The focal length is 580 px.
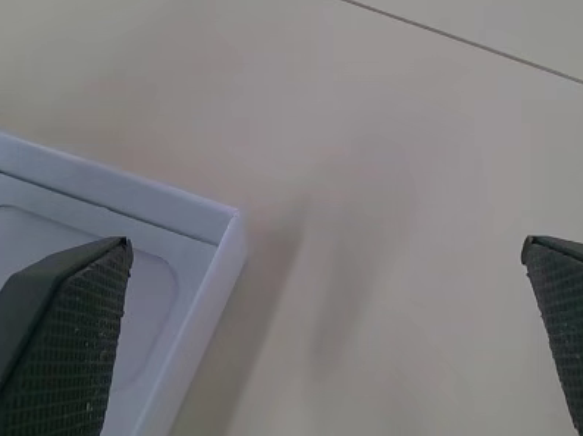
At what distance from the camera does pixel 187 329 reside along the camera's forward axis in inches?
6.04

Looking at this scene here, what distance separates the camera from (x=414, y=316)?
0.179 meters

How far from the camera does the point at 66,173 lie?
18.6cm

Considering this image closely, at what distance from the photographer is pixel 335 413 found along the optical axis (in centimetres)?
16.5

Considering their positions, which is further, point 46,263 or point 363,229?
point 363,229

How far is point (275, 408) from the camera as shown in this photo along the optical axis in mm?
165

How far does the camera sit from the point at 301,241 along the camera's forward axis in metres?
0.193

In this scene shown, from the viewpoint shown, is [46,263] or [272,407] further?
[272,407]

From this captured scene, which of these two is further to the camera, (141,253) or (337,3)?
(337,3)

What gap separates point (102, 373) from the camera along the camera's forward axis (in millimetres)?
85

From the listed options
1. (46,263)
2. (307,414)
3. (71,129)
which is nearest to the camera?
(46,263)

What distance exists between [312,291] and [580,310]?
0.349 ft

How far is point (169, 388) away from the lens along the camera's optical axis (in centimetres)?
15.2

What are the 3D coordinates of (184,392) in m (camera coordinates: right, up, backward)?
(-0.031, -0.050, -0.164)

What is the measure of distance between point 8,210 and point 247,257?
0.281 feet

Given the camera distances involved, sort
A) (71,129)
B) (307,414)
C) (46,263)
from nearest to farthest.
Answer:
1. (46,263)
2. (307,414)
3. (71,129)

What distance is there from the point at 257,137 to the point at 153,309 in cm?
7.6

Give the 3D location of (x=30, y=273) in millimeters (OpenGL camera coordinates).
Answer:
(-35, -8, -77)

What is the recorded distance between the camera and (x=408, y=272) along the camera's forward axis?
187 millimetres

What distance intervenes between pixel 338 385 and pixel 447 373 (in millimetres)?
32

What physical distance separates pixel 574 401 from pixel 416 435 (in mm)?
81

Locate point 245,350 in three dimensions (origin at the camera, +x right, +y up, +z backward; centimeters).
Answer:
(-1.4, -4.0, -17.4)

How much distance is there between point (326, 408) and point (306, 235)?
0.187 feet
